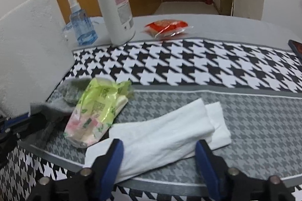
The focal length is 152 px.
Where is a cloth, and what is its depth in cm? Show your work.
Pixel: (166, 137)
Edge pixels: (147, 120), (163, 166)
Apparent size = sqrt((163 - 147)**2 + (166 - 120)**2) = 49 px
Real size ~ 4.2 cm
Distance from the camera = focal length * real size / apparent size = 152 * 4.2 / 49 = 13.0 cm
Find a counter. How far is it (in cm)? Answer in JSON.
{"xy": [270, 122], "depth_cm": 13.3}
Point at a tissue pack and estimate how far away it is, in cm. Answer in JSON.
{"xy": [94, 115], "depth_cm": 13.6}
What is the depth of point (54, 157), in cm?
14.0
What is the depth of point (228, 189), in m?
0.06
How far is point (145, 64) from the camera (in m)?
0.22
